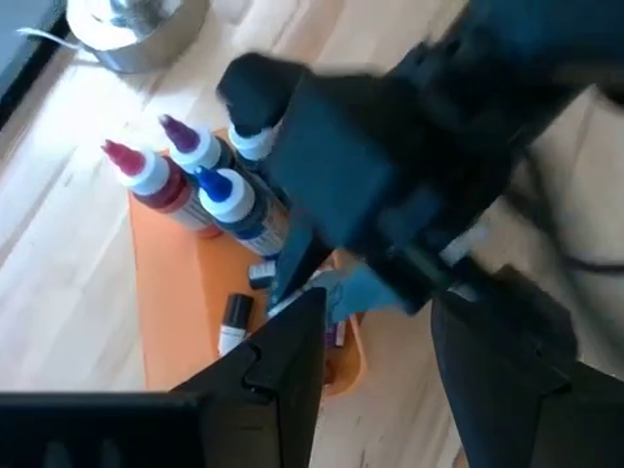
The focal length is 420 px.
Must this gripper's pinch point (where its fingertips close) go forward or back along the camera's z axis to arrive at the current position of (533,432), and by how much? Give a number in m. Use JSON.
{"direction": "back", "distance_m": 0.049}

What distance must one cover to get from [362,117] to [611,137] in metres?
0.269

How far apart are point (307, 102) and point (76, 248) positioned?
1.059 feet

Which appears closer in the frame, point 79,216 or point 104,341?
point 104,341

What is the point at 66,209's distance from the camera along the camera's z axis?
39.3cm

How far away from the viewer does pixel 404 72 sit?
0.514ft

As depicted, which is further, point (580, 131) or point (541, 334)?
point (580, 131)

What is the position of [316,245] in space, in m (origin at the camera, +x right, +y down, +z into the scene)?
(0.003, 0.005, 0.204)

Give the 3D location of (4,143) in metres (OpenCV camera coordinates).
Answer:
(-0.303, -0.089, 0.441)

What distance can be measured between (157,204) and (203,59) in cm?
20.0

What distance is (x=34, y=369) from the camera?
34.9cm

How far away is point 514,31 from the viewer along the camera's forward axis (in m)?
0.119

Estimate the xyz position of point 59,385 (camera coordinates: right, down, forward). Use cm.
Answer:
(-19.5, 11.7, 33.9)

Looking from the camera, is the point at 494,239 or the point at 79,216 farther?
the point at 79,216

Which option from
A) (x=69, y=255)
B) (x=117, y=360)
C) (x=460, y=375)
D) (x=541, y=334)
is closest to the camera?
(x=460, y=375)

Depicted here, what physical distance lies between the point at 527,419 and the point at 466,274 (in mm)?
109

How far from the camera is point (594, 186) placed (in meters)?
0.282

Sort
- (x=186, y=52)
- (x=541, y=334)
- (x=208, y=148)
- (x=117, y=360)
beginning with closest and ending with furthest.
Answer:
1. (x=541, y=334)
2. (x=208, y=148)
3. (x=117, y=360)
4. (x=186, y=52)

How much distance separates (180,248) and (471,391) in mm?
304

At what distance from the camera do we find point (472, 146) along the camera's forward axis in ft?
0.463

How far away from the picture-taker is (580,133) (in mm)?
297

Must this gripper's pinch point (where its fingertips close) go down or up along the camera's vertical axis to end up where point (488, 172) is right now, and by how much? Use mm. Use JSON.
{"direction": "up", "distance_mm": 44}

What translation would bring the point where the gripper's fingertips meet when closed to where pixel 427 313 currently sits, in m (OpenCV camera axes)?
(0.060, 0.035, 0.177)

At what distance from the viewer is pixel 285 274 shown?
0.212 meters

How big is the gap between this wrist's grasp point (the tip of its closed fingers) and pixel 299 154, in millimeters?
58

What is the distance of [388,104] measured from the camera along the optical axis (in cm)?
12.6
